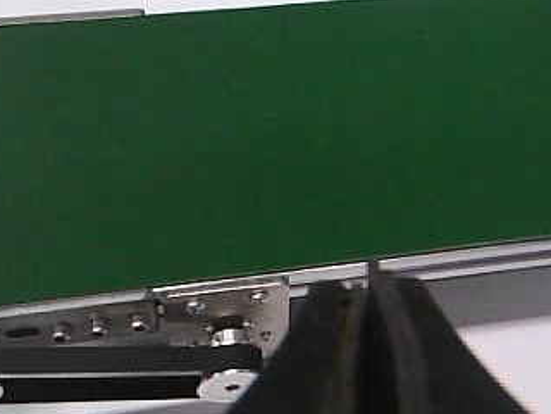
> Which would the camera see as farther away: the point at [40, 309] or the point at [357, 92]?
The point at [357, 92]
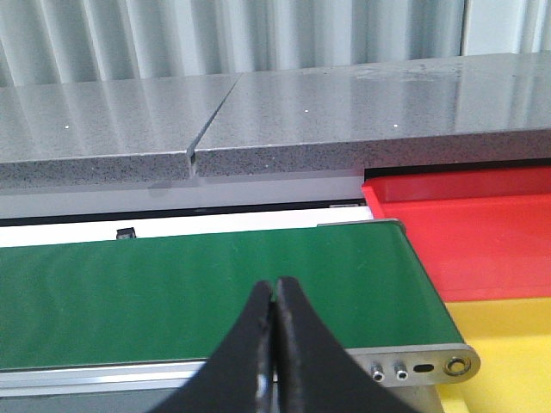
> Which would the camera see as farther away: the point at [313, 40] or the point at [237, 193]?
The point at [313, 40]
